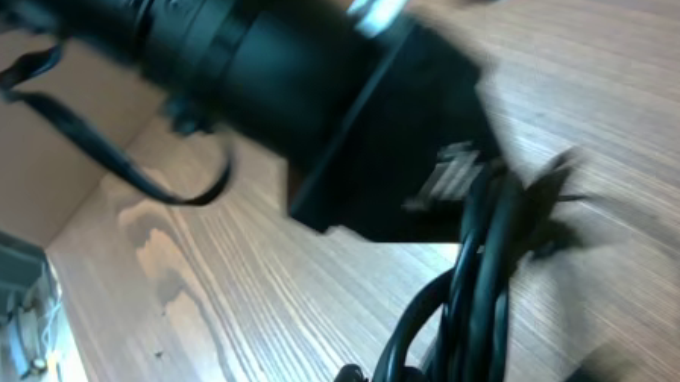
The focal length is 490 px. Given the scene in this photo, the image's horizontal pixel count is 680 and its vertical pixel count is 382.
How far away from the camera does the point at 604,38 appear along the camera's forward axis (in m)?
0.436

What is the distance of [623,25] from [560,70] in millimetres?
66

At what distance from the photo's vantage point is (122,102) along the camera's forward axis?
2.685ft

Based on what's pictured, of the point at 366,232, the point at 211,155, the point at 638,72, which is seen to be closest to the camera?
the point at 366,232

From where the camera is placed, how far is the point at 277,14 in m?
0.143

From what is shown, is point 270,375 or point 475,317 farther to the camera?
point 270,375

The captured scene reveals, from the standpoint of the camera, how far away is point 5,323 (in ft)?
7.824

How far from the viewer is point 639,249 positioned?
34.5 cm

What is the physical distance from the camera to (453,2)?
1.861 feet

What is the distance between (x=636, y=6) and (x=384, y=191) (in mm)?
411

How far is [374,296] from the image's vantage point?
1.498 feet

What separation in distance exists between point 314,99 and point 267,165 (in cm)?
48.6

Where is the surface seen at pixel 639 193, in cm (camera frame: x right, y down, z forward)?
(23.3, 0.1, 36.2)

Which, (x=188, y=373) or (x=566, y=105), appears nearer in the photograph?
(x=566, y=105)

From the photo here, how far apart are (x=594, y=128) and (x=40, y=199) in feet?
2.656

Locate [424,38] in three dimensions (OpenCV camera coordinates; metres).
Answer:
(0.023, -0.042, 0.135)

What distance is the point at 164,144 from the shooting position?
78.4 cm

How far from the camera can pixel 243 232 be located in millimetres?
596

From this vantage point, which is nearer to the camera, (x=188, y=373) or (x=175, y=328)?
(x=188, y=373)

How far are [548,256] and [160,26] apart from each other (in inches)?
13.33

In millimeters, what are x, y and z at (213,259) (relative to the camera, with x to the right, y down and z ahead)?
(-151, 84, 606)

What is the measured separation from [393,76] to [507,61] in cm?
39.5

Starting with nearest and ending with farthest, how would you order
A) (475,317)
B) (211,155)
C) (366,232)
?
(475,317) → (366,232) → (211,155)
